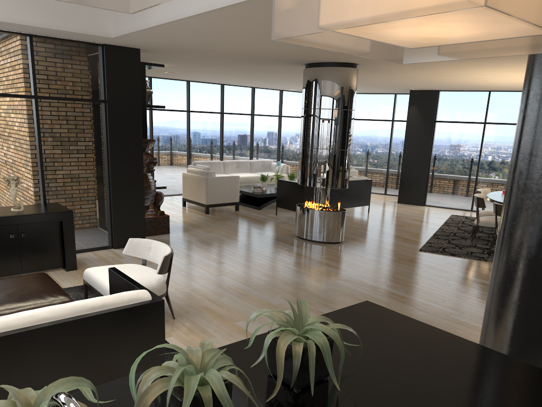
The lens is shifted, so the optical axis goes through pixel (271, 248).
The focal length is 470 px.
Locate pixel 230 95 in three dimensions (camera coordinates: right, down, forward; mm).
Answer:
(-1045, -3950, 12061)

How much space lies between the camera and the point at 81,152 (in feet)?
20.4

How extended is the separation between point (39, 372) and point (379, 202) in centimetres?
1031

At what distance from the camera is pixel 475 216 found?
34.5ft

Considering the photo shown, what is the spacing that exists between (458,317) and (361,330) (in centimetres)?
335

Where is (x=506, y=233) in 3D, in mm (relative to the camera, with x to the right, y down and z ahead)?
(1305, -82, 2586)

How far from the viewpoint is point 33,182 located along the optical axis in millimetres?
5936

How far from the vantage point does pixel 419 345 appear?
1739 millimetres

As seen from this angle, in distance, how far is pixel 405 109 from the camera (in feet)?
41.2

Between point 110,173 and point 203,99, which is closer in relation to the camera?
point 110,173

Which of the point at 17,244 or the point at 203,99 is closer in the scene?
the point at 17,244

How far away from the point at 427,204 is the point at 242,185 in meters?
4.66

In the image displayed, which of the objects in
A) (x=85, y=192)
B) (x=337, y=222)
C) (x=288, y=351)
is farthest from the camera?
(x=337, y=222)

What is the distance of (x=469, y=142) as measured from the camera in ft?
35.7

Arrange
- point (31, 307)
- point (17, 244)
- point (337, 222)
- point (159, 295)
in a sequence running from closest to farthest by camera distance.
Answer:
point (31, 307), point (159, 295), point (17, 244), point (337, 222)

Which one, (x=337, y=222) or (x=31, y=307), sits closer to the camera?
(x=31, y=307)

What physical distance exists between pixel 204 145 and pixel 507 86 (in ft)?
22.8

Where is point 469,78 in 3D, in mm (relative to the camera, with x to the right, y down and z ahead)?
(3471, -2968, 8161)

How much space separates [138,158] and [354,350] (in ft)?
18.6

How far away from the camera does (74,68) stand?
19.5 ft

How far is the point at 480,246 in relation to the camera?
7.69m

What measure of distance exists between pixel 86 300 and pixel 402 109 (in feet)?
38.1

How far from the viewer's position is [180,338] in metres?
4.07
